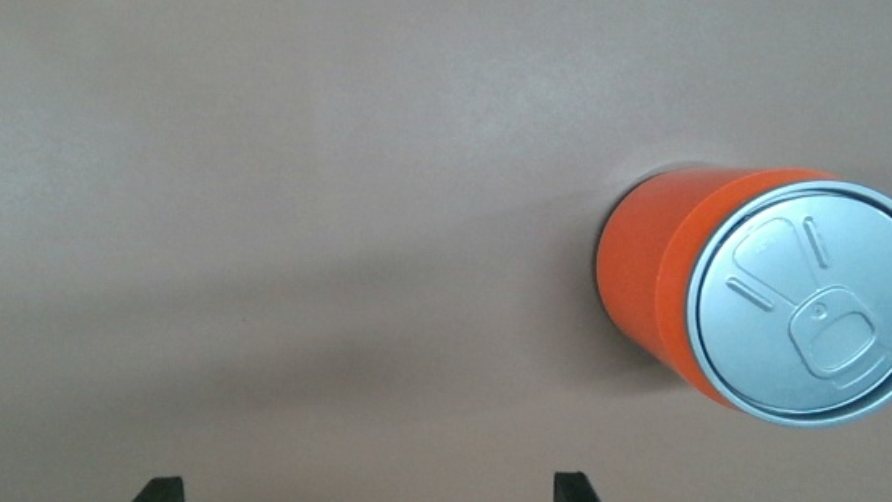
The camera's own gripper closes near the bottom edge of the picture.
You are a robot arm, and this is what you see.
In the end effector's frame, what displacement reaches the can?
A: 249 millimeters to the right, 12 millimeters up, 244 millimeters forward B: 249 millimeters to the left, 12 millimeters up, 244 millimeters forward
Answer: A: 249 millimeters to the right, 12 millimeters up, 244 millimeters forward
